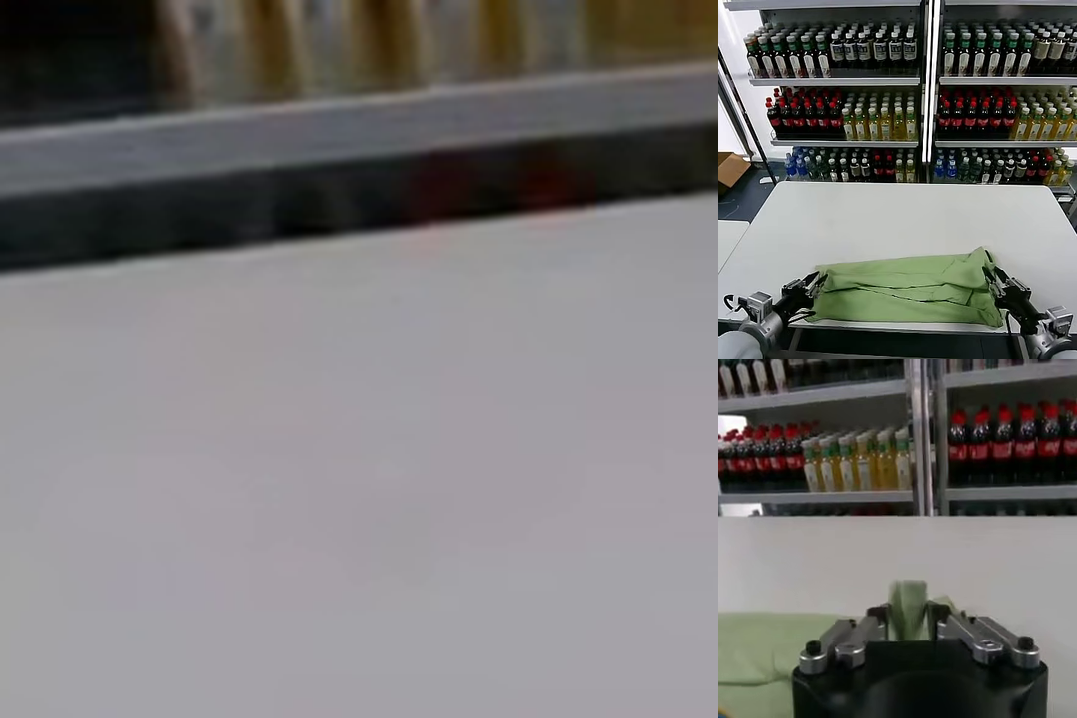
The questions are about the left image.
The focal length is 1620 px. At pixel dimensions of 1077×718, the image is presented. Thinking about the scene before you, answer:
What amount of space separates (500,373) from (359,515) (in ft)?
0.29

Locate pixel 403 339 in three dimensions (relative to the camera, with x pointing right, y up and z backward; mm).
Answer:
(16, 6, -550)

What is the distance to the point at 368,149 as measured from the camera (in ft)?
3.60

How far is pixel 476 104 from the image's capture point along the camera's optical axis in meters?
1.08

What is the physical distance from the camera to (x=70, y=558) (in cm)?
45.0

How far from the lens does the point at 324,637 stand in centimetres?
39.9

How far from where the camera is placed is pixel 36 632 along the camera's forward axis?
16.54 inches

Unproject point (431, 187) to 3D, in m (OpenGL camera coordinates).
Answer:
(0.061, 0.128, -1.278)

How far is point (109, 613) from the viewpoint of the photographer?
0.42 meters

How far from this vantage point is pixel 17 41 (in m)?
1.09

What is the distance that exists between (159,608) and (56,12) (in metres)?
0.72

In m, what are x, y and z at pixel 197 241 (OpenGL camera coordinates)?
(-0.115, 0.086, -1.327)

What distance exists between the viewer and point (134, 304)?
606mm

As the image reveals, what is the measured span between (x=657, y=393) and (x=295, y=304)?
0.479ft

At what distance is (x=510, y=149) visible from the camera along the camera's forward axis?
128.4 cm
